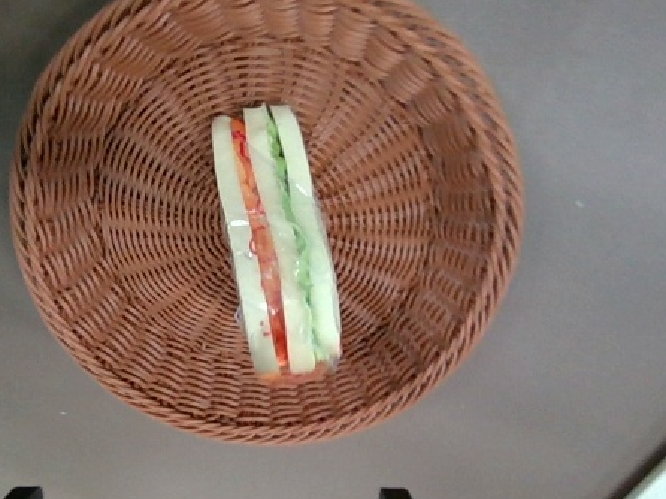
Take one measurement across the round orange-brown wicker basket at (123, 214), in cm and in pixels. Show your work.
Real span ~ 28.6 cm
Edge pixels: (11, 200), (521, 200)
Apparent span = 521 - 11 = 510 px
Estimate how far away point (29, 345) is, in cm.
44.3
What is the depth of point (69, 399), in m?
0.47
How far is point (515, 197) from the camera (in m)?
0.31
